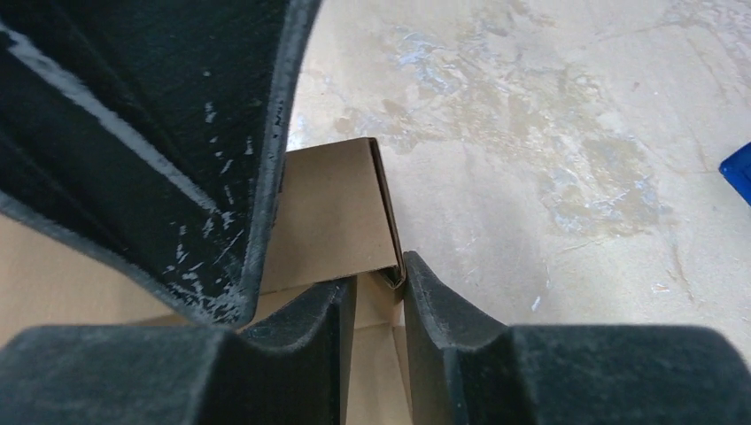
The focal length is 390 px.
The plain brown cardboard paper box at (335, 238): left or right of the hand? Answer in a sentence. Compared with the jaws, the plain brown cardboard paper box at (335, 238) is off to the left.
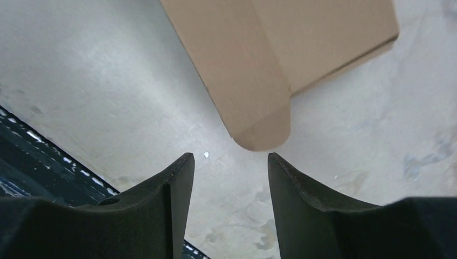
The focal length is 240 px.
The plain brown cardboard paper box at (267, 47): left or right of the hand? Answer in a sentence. Compared with the jaws, the plain brown cardboard paper box at (267, 47) is off to the right.
